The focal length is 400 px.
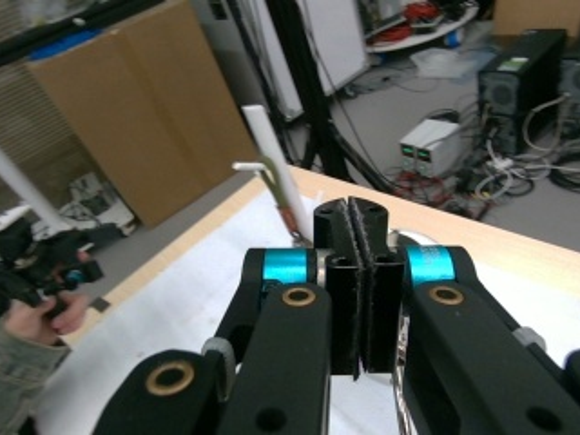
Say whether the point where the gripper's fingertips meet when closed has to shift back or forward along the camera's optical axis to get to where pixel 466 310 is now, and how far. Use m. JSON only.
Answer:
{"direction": "back", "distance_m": 0.047}

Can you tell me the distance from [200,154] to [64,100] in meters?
0.645

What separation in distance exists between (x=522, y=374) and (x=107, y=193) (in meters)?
2.384

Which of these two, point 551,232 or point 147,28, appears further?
point 147,28

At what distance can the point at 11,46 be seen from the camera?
3.183 feet

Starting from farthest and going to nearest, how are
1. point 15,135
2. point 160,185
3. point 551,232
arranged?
point 15,135 → point 160,185 → point 551,232

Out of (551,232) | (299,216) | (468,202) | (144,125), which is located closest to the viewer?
(299,216)

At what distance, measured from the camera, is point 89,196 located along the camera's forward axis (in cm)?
212.7

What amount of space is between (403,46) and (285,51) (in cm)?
143.9

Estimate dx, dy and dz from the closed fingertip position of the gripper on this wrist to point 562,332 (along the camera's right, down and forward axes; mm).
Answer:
(259, 109, 268)

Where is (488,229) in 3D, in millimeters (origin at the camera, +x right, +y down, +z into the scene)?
(275, 16, 535)

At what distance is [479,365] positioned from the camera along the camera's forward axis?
0.173 feet

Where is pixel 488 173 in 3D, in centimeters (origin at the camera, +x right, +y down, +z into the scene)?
(78.1, -17.5, 151.5)

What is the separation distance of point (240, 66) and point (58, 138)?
3.628 ft

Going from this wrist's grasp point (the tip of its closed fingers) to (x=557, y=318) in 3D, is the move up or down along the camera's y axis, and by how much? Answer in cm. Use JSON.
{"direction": "down", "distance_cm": 9.7}

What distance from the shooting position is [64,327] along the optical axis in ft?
1.597

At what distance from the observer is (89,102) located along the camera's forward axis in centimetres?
170.3

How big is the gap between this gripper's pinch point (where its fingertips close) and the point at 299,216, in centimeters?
36.9

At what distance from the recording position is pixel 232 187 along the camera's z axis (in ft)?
6.960

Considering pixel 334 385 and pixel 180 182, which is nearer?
pixel 334 385

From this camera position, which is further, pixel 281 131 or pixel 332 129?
pixel 332 129

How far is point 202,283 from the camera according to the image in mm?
627

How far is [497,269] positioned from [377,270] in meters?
0.443

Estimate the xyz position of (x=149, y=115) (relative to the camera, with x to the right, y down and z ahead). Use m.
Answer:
(-0.653, -0.478, 1.861)

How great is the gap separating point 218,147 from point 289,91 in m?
0.497

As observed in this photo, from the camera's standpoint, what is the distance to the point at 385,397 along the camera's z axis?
1.292 ft

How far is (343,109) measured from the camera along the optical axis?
2.448m
